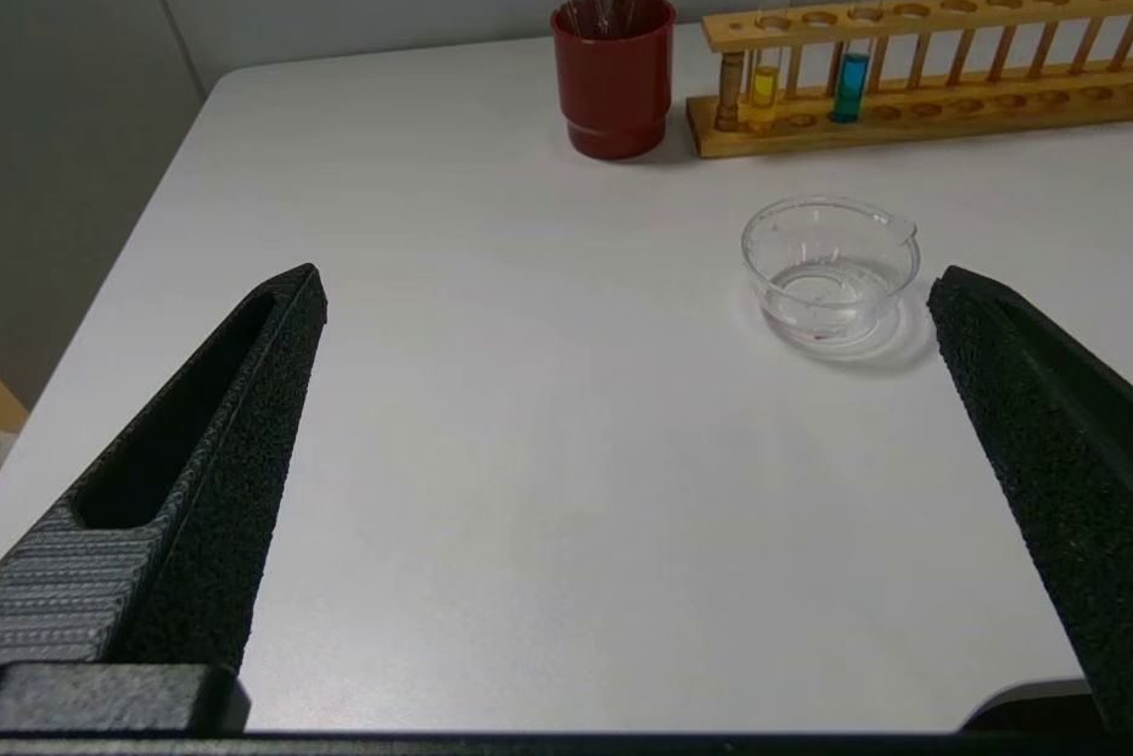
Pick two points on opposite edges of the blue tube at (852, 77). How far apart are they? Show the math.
Physical span ~ 4.7 cm
Opposite edges: (843, 123), (858, 53)
Apparent span = sqrt((858 - 843)**2 + (123 - 53)**2) = 72 px
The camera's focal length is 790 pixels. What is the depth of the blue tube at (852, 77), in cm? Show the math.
Distance from the camera = focal length * physical span / apparent span = 790 * 4.7 / 72 = 51.6 cm
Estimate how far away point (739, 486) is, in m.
0.346
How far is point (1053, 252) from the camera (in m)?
0.436
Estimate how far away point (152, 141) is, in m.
0.760
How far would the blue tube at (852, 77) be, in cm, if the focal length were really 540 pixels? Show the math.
Distance from the camera = focal length * physical span / apparent span = 540 * 4.7 / 72 = 35.2 cm
